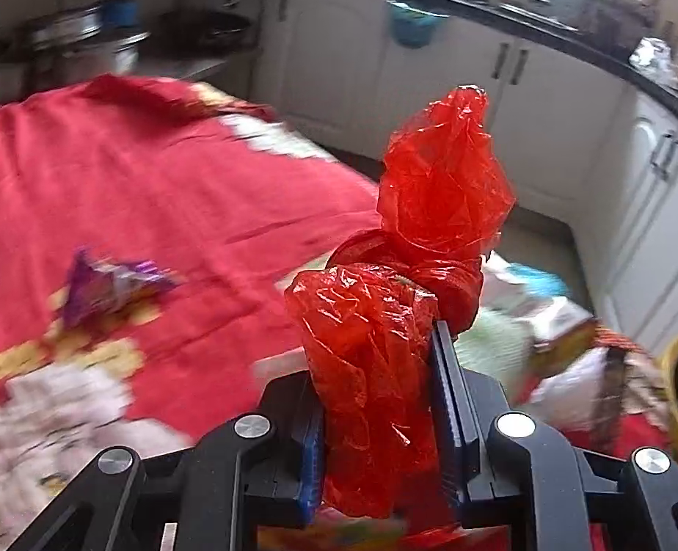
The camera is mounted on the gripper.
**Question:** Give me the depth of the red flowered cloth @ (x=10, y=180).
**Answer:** 33.7cm.

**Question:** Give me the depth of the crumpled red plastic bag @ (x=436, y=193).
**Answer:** 12.7cm.

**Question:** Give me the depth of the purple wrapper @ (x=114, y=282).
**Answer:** 26.0cm.

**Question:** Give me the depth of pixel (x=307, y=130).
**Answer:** 163.2cm.

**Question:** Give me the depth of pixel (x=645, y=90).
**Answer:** 105.1cm.

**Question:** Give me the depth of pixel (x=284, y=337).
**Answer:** 29.1cm.

